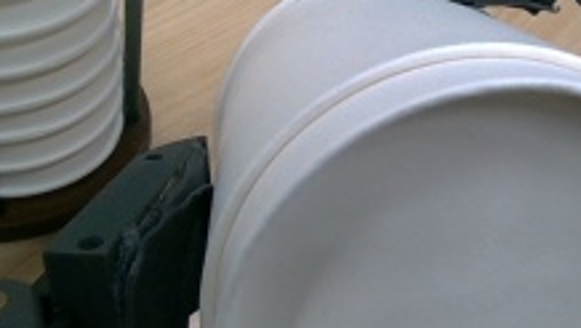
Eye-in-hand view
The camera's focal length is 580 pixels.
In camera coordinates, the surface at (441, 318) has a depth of 7.1 cm.
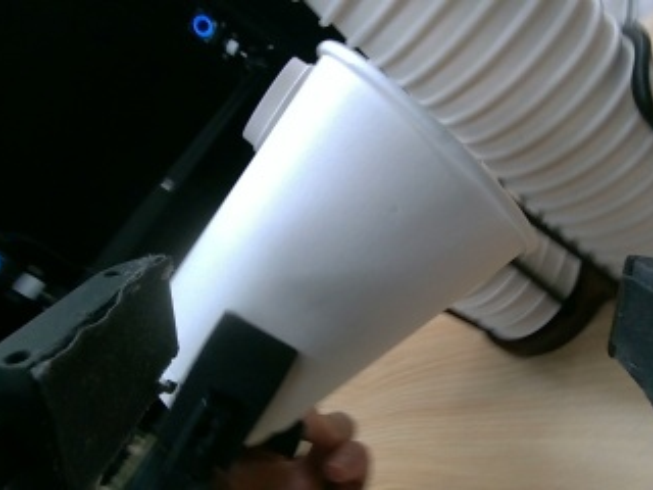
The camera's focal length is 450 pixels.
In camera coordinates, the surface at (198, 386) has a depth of 11.5 cm.
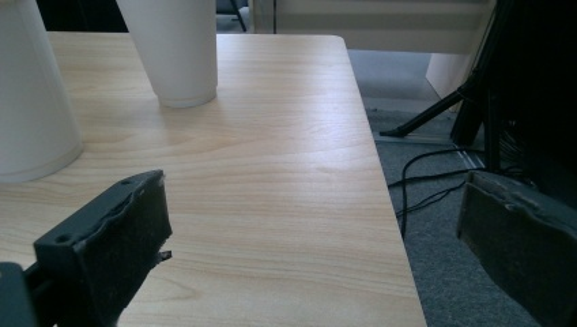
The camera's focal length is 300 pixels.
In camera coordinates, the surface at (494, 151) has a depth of 118.8 cm.
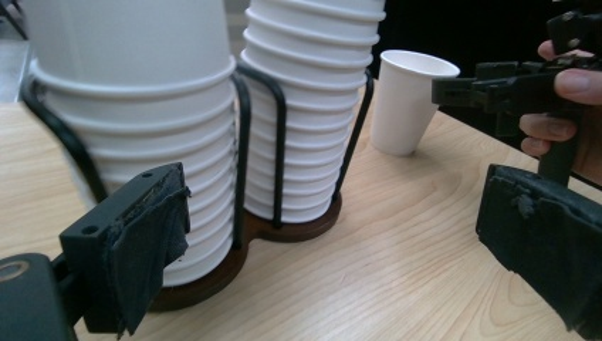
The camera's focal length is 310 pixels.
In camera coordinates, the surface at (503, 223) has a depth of 8.4 cm.
